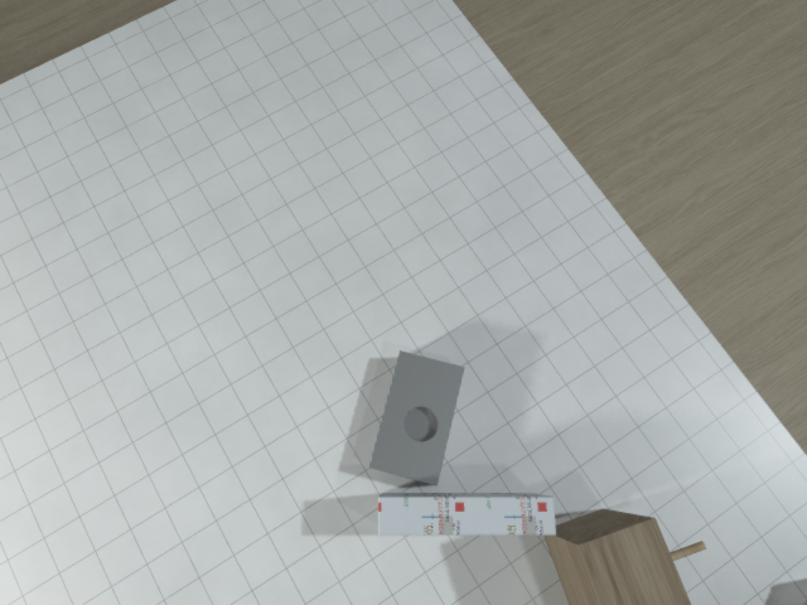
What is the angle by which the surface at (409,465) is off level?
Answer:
Approximately 0°
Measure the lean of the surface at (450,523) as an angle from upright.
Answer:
Approximately 90°
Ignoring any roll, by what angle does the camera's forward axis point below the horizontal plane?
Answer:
Approximately 74°
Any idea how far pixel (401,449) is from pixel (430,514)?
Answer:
Approximately 2.2 inches
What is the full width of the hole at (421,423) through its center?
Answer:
Approximately 0.9 inches
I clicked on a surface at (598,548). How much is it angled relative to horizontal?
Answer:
Approximately 0°
